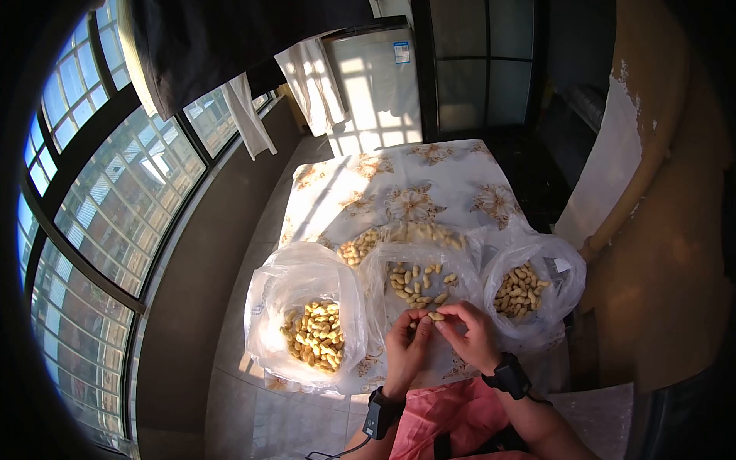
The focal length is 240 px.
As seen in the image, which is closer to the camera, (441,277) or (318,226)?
(441,277)

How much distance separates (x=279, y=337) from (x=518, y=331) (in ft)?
1.381

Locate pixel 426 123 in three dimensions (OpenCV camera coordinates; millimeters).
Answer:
(322, -590, 1189)

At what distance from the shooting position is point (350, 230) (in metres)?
0.546

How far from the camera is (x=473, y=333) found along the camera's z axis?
0.302 meters

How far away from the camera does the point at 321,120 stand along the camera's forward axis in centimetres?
102.6

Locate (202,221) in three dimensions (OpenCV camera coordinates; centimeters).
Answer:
(-83.5, -3.7, 97.8)

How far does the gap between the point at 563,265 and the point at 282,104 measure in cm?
209.7

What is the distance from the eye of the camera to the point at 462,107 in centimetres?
110.8

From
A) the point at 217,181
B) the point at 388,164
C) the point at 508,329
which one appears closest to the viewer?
the point at 508,329

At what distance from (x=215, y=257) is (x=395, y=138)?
1.150 m

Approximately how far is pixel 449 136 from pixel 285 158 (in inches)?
49.07

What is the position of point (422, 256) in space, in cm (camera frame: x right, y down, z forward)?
(8.6, 4.2, 36.5)

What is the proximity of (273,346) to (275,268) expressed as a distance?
0.182m

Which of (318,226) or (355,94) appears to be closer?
(318,226)

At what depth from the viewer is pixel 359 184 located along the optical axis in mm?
633

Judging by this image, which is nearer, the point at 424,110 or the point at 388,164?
the point at 388,164

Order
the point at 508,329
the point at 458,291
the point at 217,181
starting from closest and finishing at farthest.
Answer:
the point at 508,329 < the point at 458,291 < the point at 217,181

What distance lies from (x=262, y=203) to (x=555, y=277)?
5.234 feet

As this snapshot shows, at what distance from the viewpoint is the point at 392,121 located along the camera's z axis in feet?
3.718

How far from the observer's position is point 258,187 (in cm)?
145.2

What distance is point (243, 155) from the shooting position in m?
1.279

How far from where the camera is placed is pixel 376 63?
0.887m
